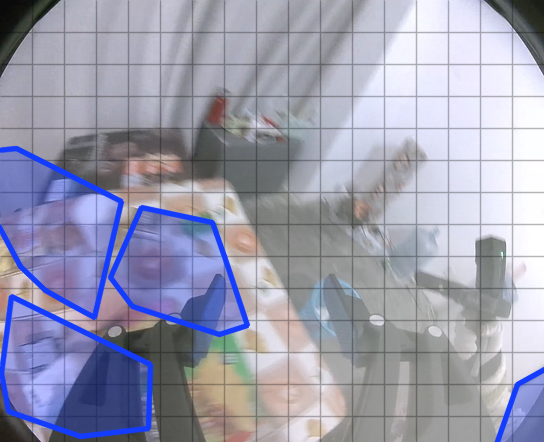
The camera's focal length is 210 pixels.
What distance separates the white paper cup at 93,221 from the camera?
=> 9.0 inches.
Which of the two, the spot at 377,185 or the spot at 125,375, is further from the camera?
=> The spot at 377,185.
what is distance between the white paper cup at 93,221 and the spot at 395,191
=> 61.4 inches.
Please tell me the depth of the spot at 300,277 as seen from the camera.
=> 40.5 inches.
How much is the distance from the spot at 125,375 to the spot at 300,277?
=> 40.2 inches.
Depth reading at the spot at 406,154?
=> 44.0 inches.
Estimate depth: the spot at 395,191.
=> 50.0 inches.
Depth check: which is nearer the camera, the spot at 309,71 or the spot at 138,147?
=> The spot at 138,147.
